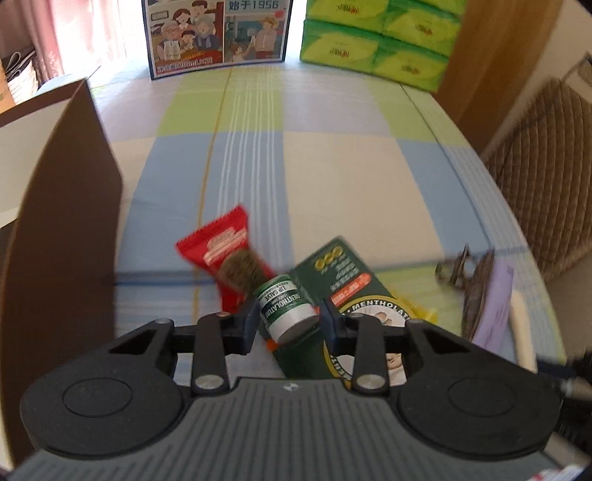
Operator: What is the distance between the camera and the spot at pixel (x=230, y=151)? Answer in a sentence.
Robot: From where the picture was taken, the spot at pixel (x=230, y=151) is about 10.5 in away.
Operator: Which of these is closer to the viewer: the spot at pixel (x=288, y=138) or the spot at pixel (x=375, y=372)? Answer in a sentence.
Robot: Looking at the spot at pixel (x=288, y=138) and the spot at pixel (x=375, y=372), what sits nearer the lens is the spot at pixel (x=375, y=372).
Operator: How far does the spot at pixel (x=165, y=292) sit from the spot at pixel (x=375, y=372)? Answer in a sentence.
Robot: From the spot at pixel (x=375, y=372) to the spot at pixel (x=165, y=292) it is 6.6 in.
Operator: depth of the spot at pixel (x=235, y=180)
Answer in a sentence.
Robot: In camera coordinates, the spot at pixel (x=235, y=180) has a depth of 9.7 in.
